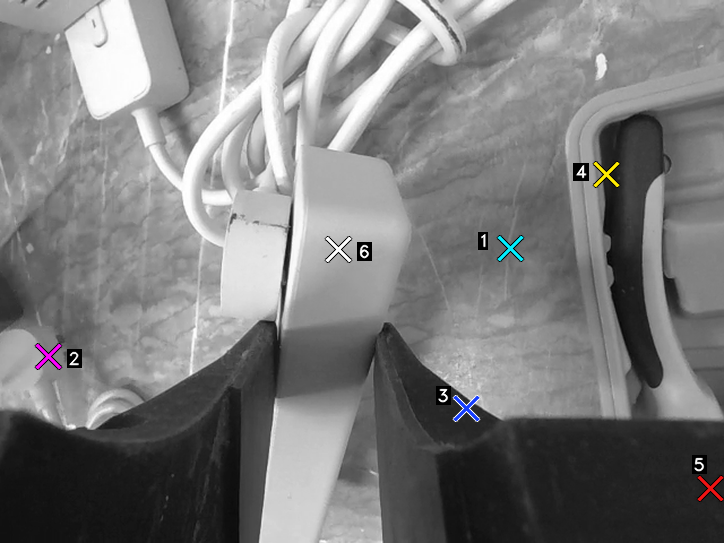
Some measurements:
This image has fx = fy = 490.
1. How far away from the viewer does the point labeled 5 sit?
About 0.03 m from the camera.
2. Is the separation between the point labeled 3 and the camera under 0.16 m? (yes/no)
yes
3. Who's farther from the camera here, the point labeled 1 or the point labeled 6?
the point labeled 1
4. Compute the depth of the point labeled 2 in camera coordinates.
I'd estimate 0.27 m.
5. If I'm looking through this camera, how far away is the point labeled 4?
The camera is 0.15 m from the point labeled 4.
